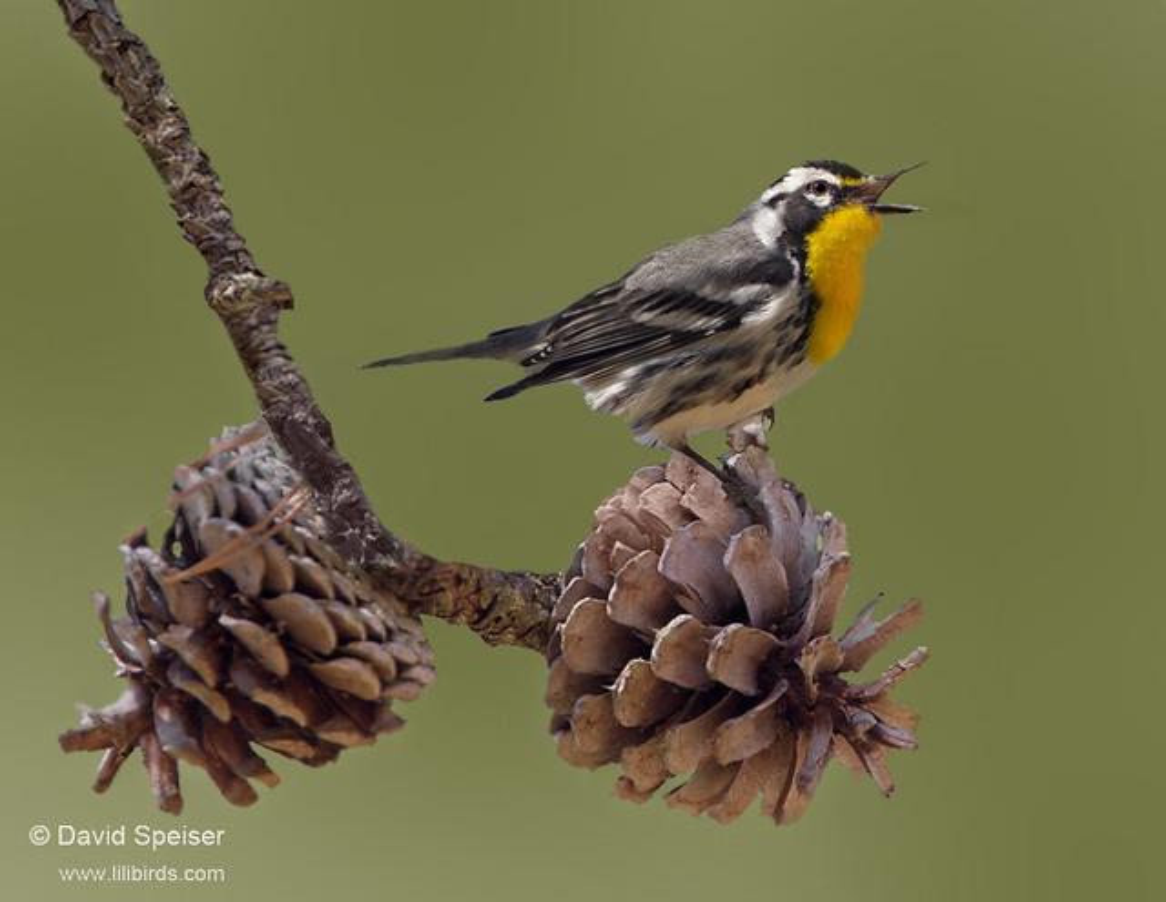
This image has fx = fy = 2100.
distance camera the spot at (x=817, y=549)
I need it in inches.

16.3 in.

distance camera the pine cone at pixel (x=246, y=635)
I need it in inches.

14.6 in.

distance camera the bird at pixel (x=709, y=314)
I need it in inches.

20.0 in.

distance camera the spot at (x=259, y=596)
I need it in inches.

14.8 in.

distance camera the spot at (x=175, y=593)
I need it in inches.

14.7 in.

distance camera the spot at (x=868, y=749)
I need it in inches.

15.9 in.

